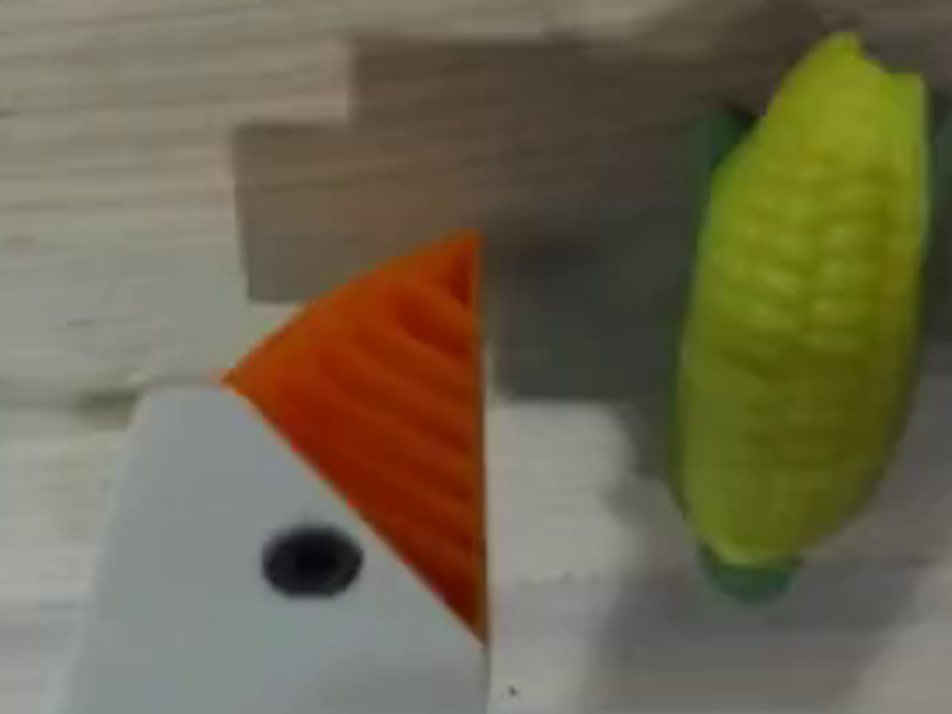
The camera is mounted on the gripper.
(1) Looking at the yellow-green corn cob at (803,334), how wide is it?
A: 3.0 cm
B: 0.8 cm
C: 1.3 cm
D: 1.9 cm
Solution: A: 3.0 cm
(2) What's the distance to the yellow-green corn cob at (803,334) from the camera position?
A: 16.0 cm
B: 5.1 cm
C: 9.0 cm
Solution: A: 16.0 cm
